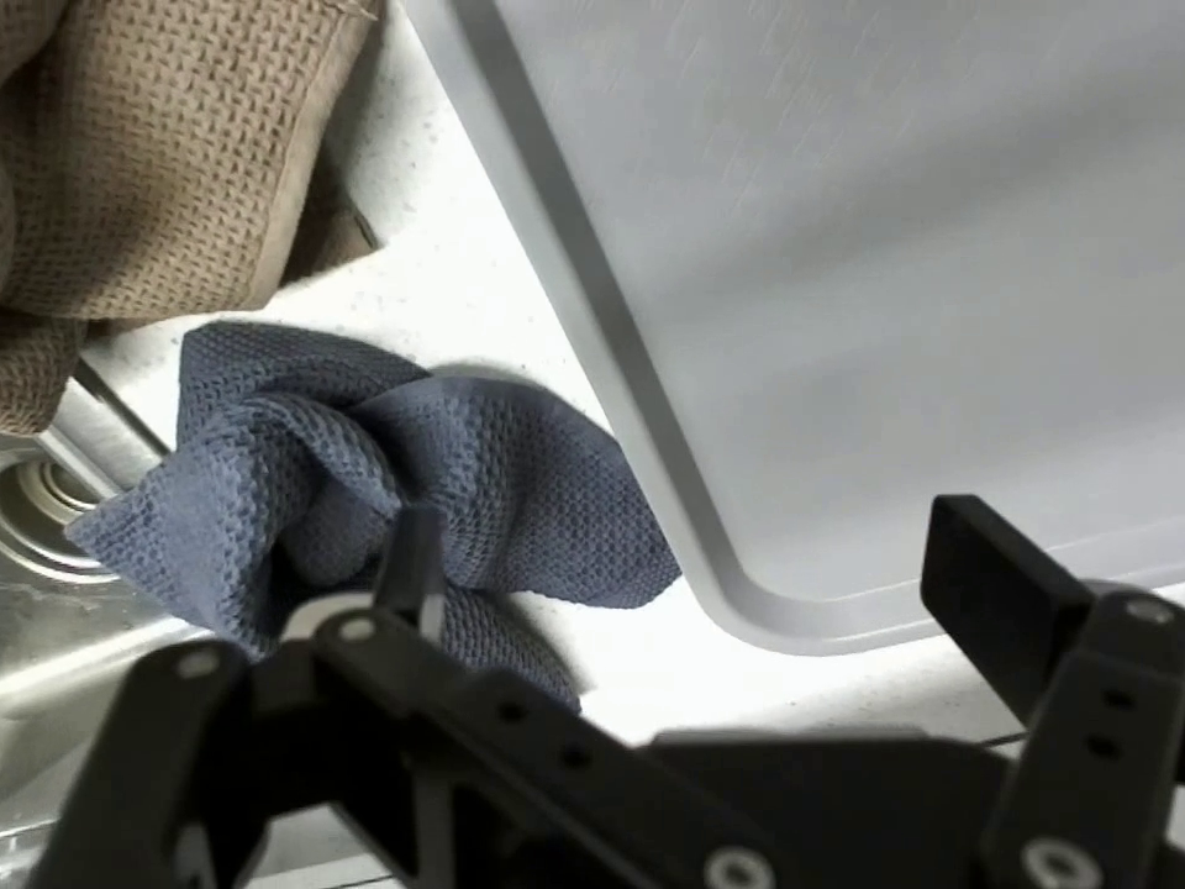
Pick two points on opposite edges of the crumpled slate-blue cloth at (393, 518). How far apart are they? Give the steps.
Physical span ≈ 20.5 cm
Opposite edges: (161, 461), (668, 587)
Apparent span = sqrt((668 - 161)^2 + (587 - 461)^2) = 522 px
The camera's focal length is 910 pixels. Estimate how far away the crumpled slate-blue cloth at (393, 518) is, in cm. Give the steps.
Distance from the camera = focal length * physical span / apparent span = 910 * 20.5 / 522 = 35.7 cm
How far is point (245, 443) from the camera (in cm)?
28.7
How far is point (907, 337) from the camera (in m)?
0.30
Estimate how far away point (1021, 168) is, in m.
0.26
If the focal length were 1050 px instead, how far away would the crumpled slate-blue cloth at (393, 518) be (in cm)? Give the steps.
Distance from the camera = focal length * physical span / apparent span = 1050 * 20.5 / 522 = 41.2 cm
